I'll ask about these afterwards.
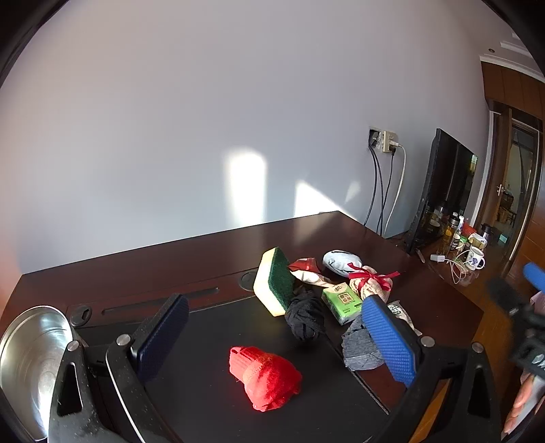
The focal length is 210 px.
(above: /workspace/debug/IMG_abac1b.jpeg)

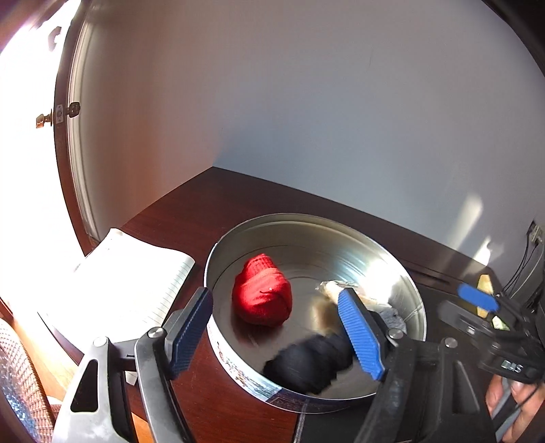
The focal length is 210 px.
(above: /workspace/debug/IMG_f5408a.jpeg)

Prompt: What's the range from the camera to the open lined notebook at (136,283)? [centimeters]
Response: ~22.8 centimeters.

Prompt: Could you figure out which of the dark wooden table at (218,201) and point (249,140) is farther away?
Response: Point (249,140).

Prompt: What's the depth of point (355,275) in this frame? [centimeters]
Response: ~31.1 centimeters.

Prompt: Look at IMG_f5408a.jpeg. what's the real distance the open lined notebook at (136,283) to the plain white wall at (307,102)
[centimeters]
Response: ~52.7 centimeters.

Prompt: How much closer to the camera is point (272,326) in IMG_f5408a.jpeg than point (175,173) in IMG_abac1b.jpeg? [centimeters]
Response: 22.3 centimeters.

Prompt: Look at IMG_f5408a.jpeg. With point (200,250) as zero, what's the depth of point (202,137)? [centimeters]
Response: ~24.7 centimeters.

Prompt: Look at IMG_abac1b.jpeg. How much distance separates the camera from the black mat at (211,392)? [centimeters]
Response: ~19.6 centimeters.

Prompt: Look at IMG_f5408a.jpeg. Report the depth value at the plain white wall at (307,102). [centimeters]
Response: ~45.1 centimeters.

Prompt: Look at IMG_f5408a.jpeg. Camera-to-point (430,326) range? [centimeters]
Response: ~25.8 centimeters.

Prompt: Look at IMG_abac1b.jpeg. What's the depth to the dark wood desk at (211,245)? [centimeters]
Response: ~50.1 centimeters.

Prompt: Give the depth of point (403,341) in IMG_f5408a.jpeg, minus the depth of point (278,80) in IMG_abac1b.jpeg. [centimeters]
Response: -37.5 centimeters.

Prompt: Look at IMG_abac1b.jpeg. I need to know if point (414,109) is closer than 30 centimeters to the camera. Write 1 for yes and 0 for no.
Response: 0

